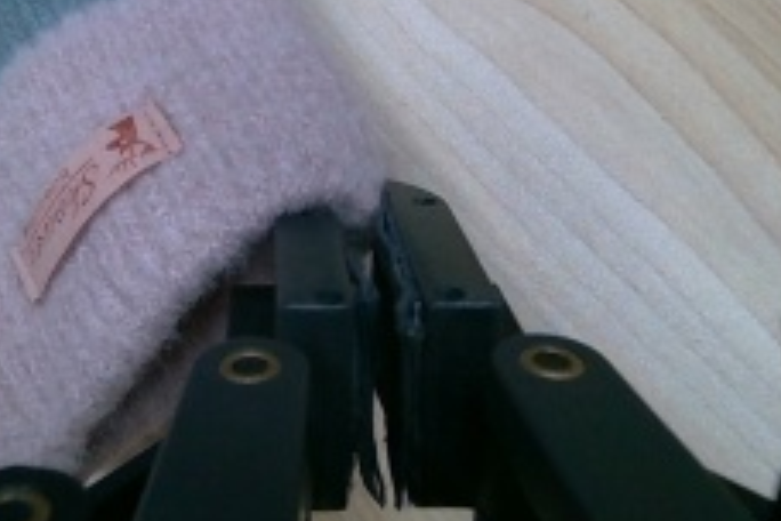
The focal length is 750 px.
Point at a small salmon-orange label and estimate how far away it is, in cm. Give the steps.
Location: (128, 149)
Edge pixels: (17, 266), (161, 115)
Span in the image = √((161 − 17)² + (266 − 115)²) = 209 px
Actual span ≈ 3.6 cm
Depth = focal length × actual span ÷ span in the image = 750 × 3.6 ÷ 209 = 12.9 cm
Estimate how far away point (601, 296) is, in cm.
15.0
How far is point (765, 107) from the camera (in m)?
0.16
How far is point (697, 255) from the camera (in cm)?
15.2
